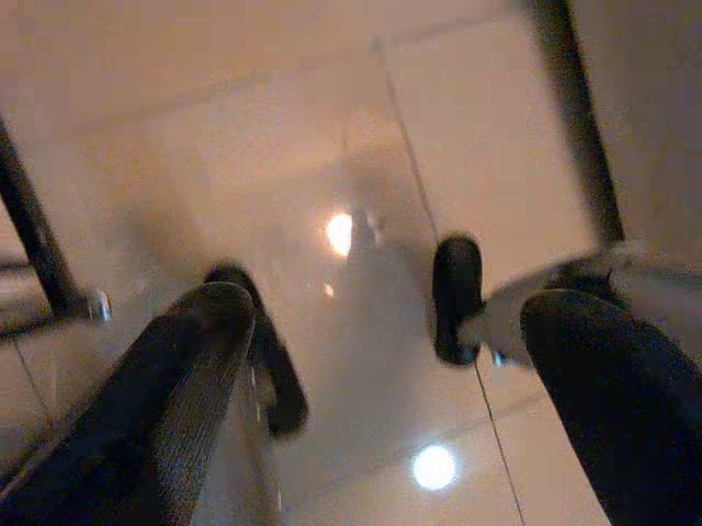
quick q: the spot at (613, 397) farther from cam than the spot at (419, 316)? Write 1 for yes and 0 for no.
0
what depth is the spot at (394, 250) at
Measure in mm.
I'd say 622mm.
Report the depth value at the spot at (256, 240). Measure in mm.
About 582mm.
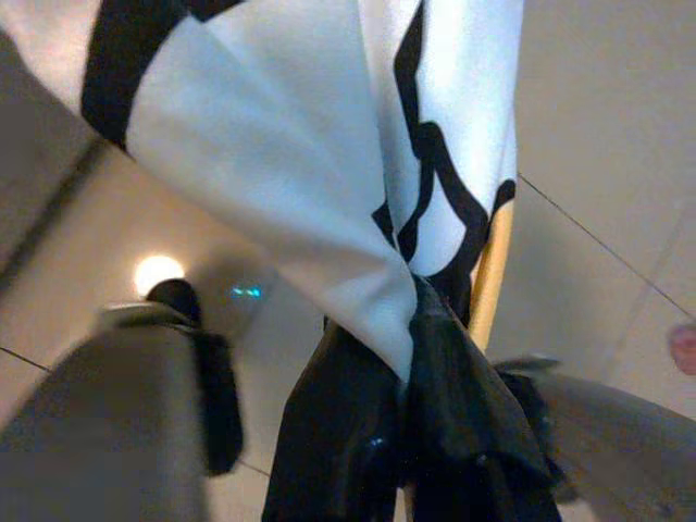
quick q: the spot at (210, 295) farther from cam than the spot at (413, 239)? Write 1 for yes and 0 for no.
1
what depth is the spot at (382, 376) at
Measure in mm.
I'd say 62mm.
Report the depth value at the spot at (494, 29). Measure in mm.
About 97mm.
